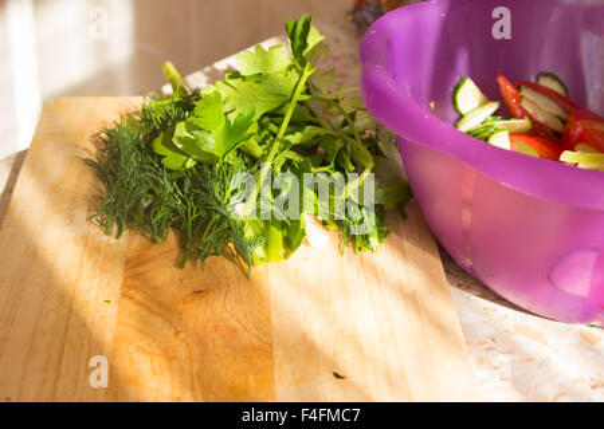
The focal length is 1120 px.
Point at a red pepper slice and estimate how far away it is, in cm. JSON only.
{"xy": [520, 110], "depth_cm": 82.8}
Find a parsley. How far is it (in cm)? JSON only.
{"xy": [258, 142], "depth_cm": 80.8}
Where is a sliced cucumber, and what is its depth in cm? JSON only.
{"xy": [513, 125], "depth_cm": 80.7}
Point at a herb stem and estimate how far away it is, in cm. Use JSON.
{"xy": [279, 136], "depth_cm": 79.1}
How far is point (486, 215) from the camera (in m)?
0.707
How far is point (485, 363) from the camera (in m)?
0.723
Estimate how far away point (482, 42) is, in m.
0.854
